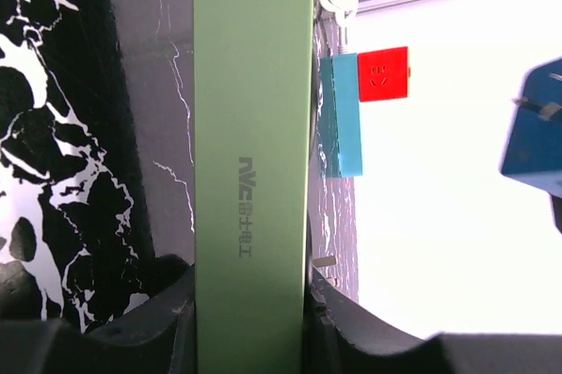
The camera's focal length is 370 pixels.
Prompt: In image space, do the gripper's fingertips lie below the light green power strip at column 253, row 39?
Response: yes

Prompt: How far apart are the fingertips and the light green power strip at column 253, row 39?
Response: 3.5 in

